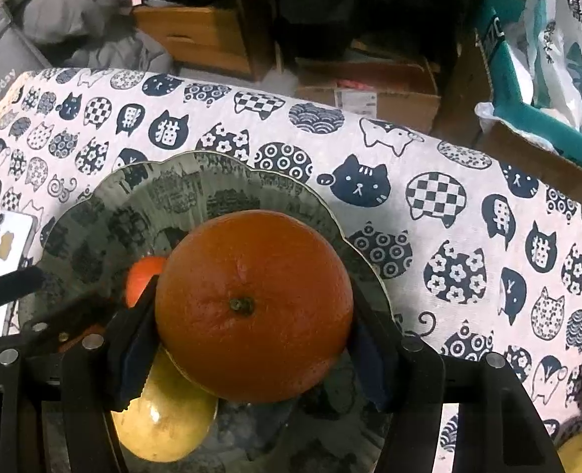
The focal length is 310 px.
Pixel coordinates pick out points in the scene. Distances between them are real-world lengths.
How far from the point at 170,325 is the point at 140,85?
24.8 cm

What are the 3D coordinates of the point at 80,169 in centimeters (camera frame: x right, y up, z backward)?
(-19.5, 6.0, -23.4)

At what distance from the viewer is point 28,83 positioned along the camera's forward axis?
0.27 meters

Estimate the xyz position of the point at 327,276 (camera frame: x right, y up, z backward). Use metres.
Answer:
(0.011, -0.012, -0.093)

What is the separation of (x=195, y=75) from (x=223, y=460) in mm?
842

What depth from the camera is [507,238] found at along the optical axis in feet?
0.56

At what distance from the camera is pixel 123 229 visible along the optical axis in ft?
0.72

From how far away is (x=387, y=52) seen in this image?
558mm

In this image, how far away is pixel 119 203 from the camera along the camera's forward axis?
0.718ft

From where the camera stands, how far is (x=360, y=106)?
0.50 metres

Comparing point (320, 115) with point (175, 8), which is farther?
point (175, 8)

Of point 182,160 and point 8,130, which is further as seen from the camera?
point 8,130

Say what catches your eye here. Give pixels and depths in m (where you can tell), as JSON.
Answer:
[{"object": "white phone", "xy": [8, 245], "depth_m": 0.213}, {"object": "small red-orange fruit", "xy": [143, 275]}, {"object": "scalloped glass plate", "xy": [215, 161]}, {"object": "yellow fruit", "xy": [165, 420], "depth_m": 0.118}]

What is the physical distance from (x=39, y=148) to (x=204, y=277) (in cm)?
30.8

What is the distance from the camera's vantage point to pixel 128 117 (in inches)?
9.25

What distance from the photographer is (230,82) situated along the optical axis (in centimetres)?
71.2

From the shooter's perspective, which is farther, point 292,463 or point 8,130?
point 8,130
